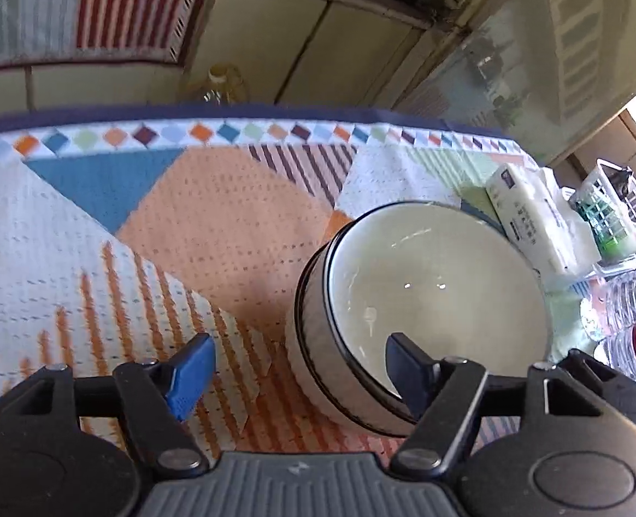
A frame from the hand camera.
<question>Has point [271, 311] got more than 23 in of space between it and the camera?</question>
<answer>Nope</answer>
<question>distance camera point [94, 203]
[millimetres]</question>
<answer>About 230 mm</answer>
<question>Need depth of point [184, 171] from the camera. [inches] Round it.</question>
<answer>About 11 in</answer>
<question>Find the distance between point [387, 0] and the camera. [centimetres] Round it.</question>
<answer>About 105 cm</answer>
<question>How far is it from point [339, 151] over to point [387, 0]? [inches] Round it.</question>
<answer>About 39 in</answer>
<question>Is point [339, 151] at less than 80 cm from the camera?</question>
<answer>Yep</answer>
